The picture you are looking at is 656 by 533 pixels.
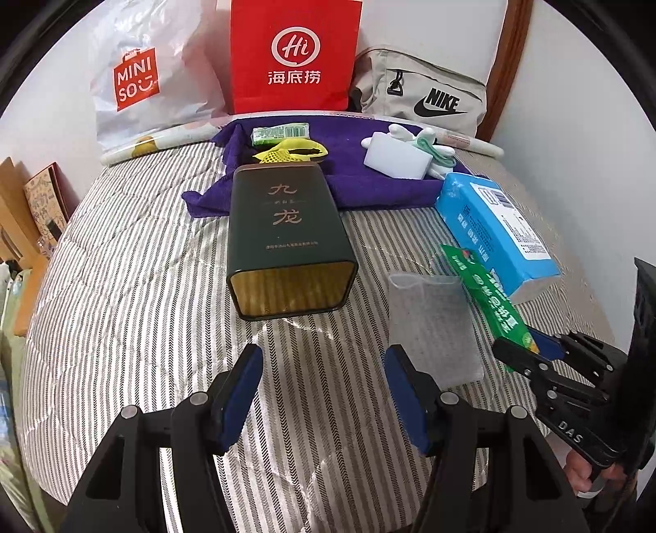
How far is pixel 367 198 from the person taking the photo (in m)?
0.251

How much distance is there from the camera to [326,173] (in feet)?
0.974

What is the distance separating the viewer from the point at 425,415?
0.068 meters

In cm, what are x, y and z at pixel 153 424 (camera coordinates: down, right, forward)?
(4.7, -5.8, 6.1)

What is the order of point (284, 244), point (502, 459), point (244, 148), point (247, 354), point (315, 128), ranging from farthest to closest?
1. point (315, 128)
2. point (244, 148)
3. point (284, 244)
4. point (247, 354)
5. point (502, 459)

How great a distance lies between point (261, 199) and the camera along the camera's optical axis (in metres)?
0.170

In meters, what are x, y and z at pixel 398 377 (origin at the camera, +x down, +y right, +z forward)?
(0.039, 0.031, 0.097)

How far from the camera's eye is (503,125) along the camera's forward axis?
515mm

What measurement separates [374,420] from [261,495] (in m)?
0.093

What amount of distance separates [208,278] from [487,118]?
877 mm

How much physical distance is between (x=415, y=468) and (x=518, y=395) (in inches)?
5.00

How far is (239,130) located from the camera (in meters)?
0.298

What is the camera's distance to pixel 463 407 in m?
0.067

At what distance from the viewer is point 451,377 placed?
176 millimetres

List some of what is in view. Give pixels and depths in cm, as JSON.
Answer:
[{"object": "white foam block", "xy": [393, 158], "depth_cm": 28.7}]

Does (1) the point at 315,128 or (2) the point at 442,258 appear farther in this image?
(1) the point at 315,128

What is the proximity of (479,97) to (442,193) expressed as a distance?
1.433 ft

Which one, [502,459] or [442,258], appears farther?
[442,258]
